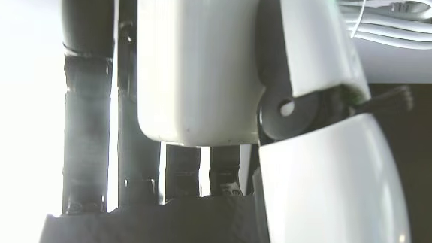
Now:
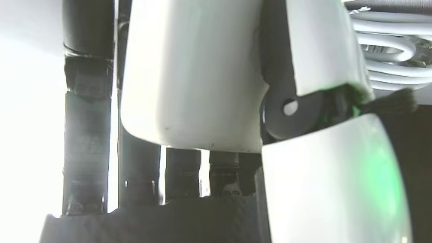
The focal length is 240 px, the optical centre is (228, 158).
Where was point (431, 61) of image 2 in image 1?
out of view
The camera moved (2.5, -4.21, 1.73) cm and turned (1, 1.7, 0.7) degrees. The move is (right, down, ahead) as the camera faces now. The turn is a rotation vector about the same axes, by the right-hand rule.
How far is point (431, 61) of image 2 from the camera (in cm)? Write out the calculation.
In image 1: out of view, so can't triangulate
Estimated depth ≈ 18.6 cm
